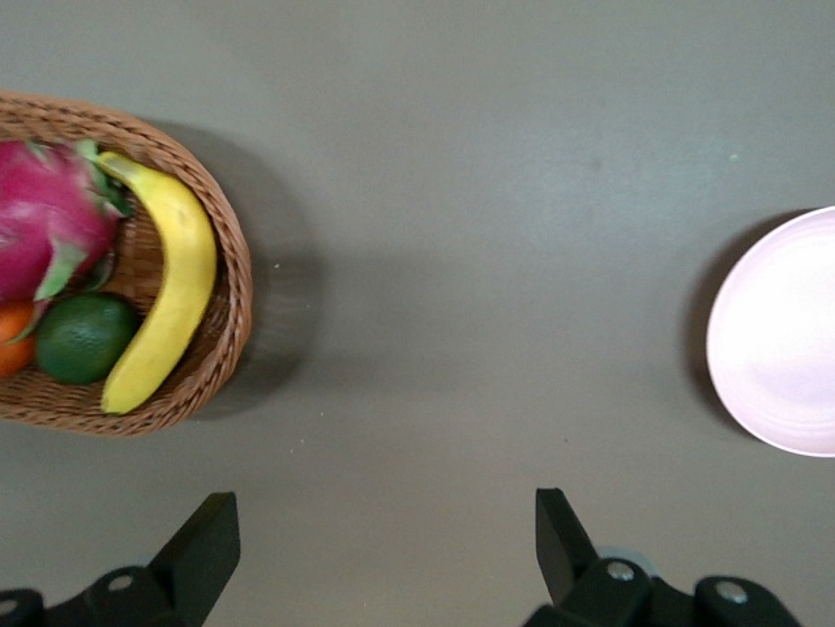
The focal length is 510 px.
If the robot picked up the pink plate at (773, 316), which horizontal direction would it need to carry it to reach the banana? left
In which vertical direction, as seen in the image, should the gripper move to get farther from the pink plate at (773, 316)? down
